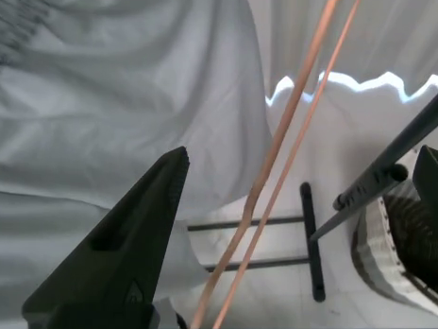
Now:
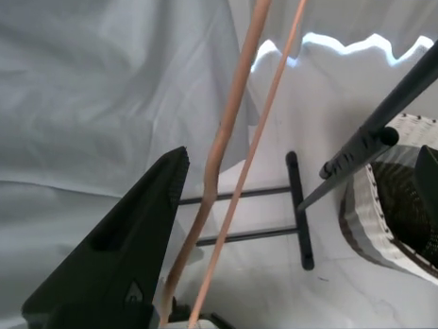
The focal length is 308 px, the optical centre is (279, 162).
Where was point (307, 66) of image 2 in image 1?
[322, 102]
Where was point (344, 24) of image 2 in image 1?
[358, 62]
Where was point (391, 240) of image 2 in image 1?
[402, 273]
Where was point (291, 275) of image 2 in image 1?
[302, 306]
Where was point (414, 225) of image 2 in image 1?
[427, 260]
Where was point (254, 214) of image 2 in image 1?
[267, 242]
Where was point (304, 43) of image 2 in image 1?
[320, 80]
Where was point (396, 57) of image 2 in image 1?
[409, 94]
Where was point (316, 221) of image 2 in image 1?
[328, 253]
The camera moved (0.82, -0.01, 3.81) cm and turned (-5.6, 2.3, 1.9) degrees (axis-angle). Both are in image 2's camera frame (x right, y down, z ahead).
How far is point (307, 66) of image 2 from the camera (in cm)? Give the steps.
Same point in image 1: (322, 102)
Lens distortion: small
Without the rotation = (322, 102) rotated by (5.6, -2.3, -1.9) degrees = (308, 69)
Disparity in y = 69 − 66 = 3 px, too small to triangulate
Depth ≈ 124.5 cm
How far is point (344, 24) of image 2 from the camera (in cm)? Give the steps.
Same point in image 1: (358, 62)
Lens distortion: small
Without the rotation = (358, 62) rotated by (5.6, -2.3, -1.9) degrees = (344, 26)
Disparity in y = 26 − 24 = 2 px, too small to triangulate
Depth ≈ 114.8 cm
